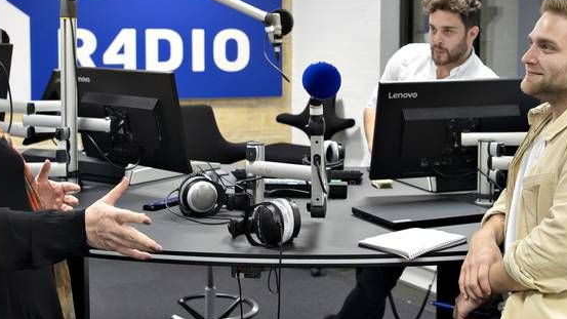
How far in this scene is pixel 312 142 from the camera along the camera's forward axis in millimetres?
2503

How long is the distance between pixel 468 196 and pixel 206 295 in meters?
1.28

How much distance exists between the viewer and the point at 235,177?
298 centimetres

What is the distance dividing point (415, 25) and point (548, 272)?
3.99m

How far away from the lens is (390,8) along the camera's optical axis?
563 cm

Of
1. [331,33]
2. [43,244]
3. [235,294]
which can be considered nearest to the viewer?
[43,244]

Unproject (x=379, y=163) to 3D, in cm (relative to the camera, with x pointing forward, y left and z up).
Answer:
(283, -30, -1)

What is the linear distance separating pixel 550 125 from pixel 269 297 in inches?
123

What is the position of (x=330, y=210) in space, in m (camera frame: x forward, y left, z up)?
(2.73, -0.14, -0.16)

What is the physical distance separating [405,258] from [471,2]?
1.93m

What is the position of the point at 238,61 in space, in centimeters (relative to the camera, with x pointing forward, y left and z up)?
(630, 32, 69)

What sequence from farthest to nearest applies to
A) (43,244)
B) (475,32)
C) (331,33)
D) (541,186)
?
(331,33)
(475,32)
(541,186)
(43,244)

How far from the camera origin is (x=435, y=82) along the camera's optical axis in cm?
281

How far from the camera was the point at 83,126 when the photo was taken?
3066 mm

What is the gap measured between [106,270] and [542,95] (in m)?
3.90

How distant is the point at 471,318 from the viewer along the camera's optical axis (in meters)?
2.33

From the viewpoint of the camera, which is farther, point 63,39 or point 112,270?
point 112,270

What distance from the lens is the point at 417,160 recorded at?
2860 millimetres

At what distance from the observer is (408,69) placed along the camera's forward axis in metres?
4.19

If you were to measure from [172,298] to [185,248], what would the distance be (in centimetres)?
286

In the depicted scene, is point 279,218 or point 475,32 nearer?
point 279,218

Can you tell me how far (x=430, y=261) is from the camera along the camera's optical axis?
7.19 feet

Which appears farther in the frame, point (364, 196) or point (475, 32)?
point (475, 32)
